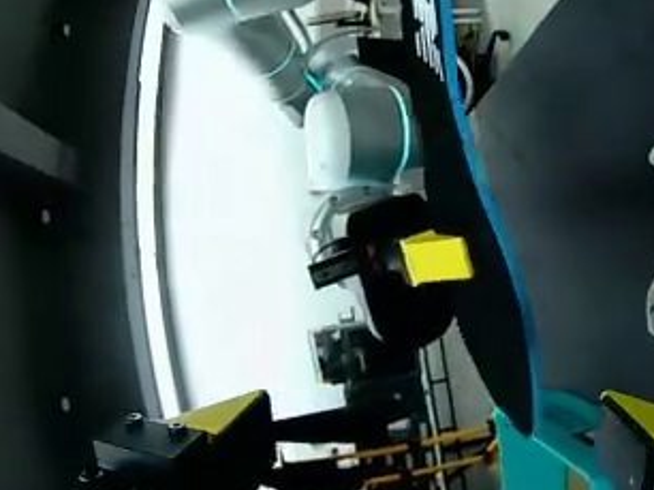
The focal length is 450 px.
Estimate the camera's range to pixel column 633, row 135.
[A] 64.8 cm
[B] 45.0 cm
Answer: B
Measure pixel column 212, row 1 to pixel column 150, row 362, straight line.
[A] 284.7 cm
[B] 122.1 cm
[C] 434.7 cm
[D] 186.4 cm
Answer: A
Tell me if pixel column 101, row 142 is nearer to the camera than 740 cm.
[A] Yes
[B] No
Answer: A
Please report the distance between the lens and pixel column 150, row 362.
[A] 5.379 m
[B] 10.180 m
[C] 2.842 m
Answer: C
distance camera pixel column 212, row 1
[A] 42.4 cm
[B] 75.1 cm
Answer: A
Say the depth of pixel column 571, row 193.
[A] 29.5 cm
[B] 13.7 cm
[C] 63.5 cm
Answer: C
